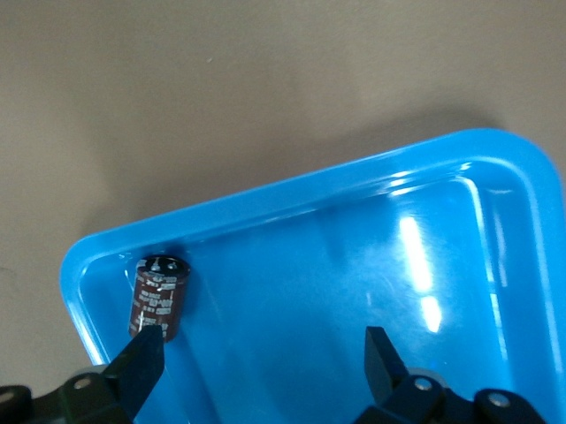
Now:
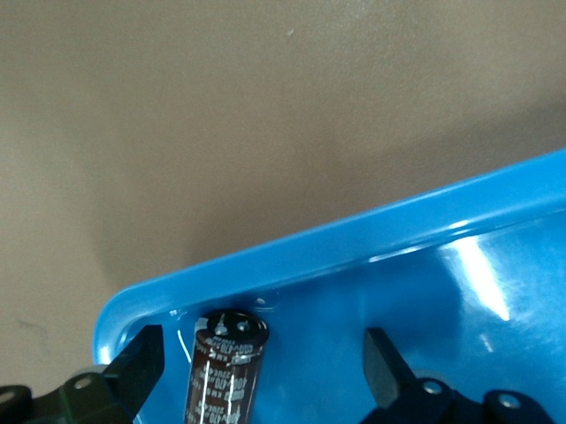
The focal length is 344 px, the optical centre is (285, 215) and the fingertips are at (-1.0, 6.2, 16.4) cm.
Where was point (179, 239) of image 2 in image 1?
[128, 203]
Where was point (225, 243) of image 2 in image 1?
[162, 207]
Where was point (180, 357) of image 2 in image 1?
[126, 288]
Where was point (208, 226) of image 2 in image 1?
[149, 194]
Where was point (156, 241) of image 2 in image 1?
[109, 204]
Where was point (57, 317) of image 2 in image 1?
[26, 261]
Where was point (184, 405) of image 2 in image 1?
[128, 320]
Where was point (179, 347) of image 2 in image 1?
[125, 281]
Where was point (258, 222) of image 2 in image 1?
[186, 193]
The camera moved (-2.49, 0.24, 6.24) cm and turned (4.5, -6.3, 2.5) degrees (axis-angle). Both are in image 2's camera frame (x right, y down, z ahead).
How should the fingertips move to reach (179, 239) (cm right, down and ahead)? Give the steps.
In image 1: (128, 203)
Lens distortion: small
With the camera's turn undone = (128, 203) rotated by (-4.5, 6.3, -2.5) degrees = (172, 236)
Shift in x = 172 - 179 = -7 px, too small to triangulate
Depth by eye ≈ 15.8 cm
Right of the camera = (x - centre x) × depth / focal length = (179 - 285) × 15.8 / 344 = -4.9 cm
Down from the camera = (y - centre y) × depth / focal length = (239 - 215) × 15.8 / 344 = 1.1 cm
Offset = (right, down, depth) - fingertips = (-4.9, 1.1, 15.8) - (-1.0, 6.2, 16.4) = (-3.9, -5.1, -0.6) cm
If I closed now, would that point be between the fingertips? no
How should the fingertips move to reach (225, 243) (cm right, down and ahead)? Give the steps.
In image 1: (162, 207)
Lens distortion: small
With the camera's turn undone = (162, 207) rotated by (-4.5, 6.3, -2.5) degrees = (203, 238)
Shift in x = 203 - 225 = -22 px
Pixels from centre = 203 - 285 = -82 px
Depth = (focal length × move right - pixels from centre × move ahead) / shift = (344 × (-2.49) - (-82) × 6.24) / (-22) = (-856.56 - (-511.68)) / (-22) = -344.88 / (-22) = 15.7 cm
Right of the camera = (x - centre x) × depth / focal length = (225 - 285) × 15.7 / 344 = -2.7 cm
Down from the camera = (y - centre y) × depth / focal length = (243 - 215) × 15.7 / 344 = 1.3 cm
Offset = (right, down, depth) - fingertips = (-2.7, 1.3, 15.7) - (-1.0, 6.2, 16.4) = (-1.7, -4.9, -0.7) cm
If I closed now, would that point be between the fingertips? no
